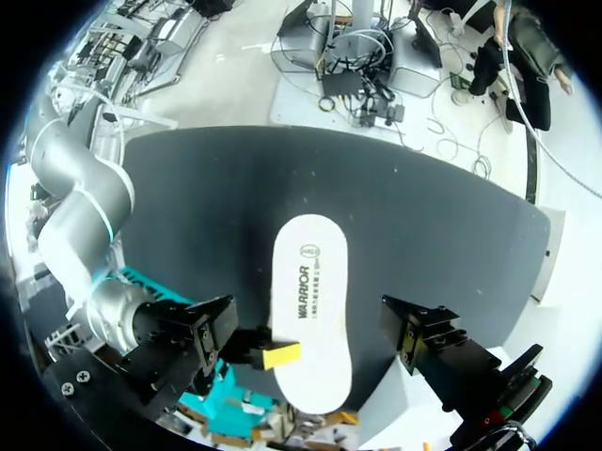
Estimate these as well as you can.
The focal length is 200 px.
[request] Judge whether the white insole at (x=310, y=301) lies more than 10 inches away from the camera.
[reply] No
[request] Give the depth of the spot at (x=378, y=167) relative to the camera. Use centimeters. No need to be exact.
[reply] 27 centimeters
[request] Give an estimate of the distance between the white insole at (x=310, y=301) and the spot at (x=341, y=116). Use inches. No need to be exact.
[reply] 36 inches
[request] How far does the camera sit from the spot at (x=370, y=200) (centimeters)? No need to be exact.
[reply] 28 centimeters
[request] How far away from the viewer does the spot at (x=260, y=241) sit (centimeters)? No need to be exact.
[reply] 32 centimeters
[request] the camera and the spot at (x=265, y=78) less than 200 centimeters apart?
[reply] Yes
